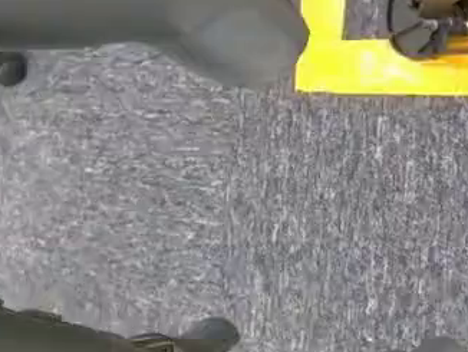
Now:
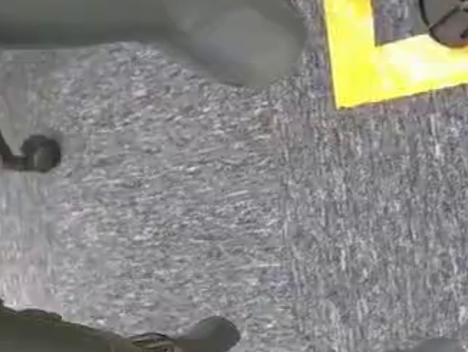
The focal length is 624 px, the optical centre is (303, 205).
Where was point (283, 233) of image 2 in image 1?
[225, 196]
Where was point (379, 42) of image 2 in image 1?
[346, 36]
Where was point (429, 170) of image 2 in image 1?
[368, 168]
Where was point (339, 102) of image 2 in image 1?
[298, 85]
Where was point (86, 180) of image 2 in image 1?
[48, 102]
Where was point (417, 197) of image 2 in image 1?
[351, 190]
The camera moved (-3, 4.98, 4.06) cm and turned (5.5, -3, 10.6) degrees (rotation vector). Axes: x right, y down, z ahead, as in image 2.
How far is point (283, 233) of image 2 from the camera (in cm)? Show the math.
In image 1: (225, 196)
Lens distortion: small
Corrected for the turn = (225, 196) rotated by (-5.5, 3, -10.6) degrees = (263, 267)
Shift in y = 267 − 233 = 34 px
Pixels from centre = 267 − 205 = 62 px
Depth = (focal length × move down − pixels from centre × move ahead) ÷ shift = (624 × 4.98 − 62 × 4.06) ÷ 34 = (3107.52 − 251.72) ÷ 34 = 2855.8 ÷ 34 = 84.0 cm
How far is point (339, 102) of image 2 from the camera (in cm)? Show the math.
In image 1: (298, 85)
Lens distortion: small
Corrected for the turn = (298, 85) rotated by (-5.5, 3, -10.6) degrees = (314, 146)
Shift in y = 146 − 102 = 44 px
Pixels from centre = 146 − 205 = -59 px
Depth = (focal length × move down − pixels from centre × move ahead) ÷ shift = (624 × 4.98 − (-59) × 4.06) ÷ 44 = (3107.52 − (-239.54)) ÷ 44 = 3347.06 ÷ 44 = 76.1 cm
